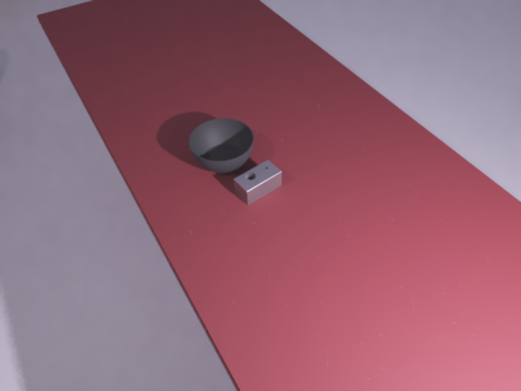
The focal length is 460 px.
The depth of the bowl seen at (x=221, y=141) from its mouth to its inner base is 56 millimetres.
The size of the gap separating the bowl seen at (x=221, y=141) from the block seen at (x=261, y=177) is 28 millimetres.
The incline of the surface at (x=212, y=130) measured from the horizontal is 71 degrees.
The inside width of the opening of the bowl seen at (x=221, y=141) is 135 millimetres.
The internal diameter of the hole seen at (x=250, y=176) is 21 millimetres.
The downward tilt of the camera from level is 48 degrees.
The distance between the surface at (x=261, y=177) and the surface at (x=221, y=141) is 174 millimetres.
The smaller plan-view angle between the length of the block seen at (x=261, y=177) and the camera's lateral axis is 38 degrees.
